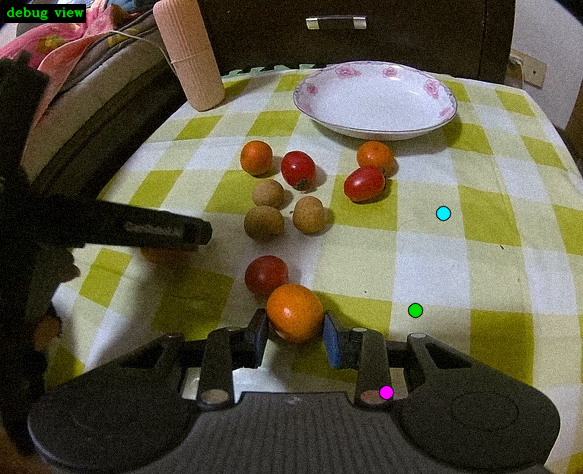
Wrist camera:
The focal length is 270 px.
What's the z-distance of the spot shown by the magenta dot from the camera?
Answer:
It's roughly 5.9 centimetres from the lens.
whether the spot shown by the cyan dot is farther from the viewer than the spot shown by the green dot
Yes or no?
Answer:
yes
